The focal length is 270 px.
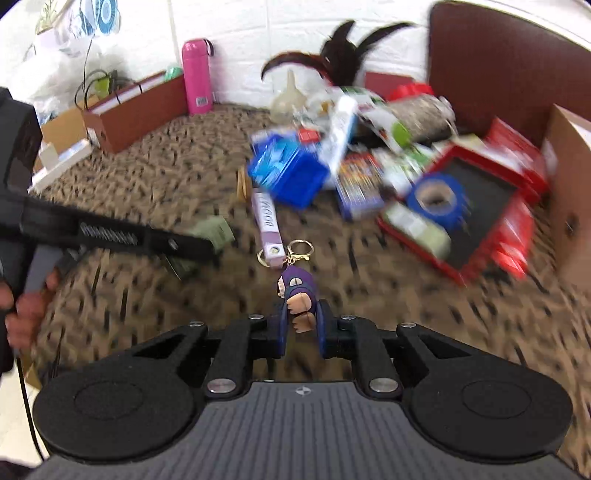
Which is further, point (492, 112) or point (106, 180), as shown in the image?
point (106, 180)

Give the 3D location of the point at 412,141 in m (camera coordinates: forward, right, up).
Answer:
(0.305, 0.134, 0.120)

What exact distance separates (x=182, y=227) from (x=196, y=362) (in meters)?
0.237

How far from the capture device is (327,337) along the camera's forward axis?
0.303ft

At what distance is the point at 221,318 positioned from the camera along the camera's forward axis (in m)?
0.202

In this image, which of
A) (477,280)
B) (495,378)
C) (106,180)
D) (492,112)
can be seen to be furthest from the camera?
(106,180)

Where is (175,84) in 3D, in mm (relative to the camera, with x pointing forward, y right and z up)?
(546, -312, 379)

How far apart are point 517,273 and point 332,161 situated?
9.03 inches

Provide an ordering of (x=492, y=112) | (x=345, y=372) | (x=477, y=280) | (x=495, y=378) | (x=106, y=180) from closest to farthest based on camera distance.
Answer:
(x=495, y=378)
(x=345, y=372)
(x=477, y=280)
(x=492, y=112)
(x=106, y=180)

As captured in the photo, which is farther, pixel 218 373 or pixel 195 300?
pixel 195 300

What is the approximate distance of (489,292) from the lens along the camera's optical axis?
194mm

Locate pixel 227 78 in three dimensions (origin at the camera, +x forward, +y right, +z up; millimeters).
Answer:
(590, -188, 402)

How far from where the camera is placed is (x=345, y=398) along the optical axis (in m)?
0.054

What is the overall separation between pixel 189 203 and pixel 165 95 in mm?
422

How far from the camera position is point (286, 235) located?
26.5cm

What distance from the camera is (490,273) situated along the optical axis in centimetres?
20.8

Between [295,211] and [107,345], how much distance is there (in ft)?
0.748

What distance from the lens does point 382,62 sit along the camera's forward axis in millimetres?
403

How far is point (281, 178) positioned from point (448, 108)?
26.6 centimetres

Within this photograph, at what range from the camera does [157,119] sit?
1.811ft

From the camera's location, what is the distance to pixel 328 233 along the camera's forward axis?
265mm

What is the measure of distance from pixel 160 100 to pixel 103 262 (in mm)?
469

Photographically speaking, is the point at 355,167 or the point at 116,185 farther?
the point at 116,185
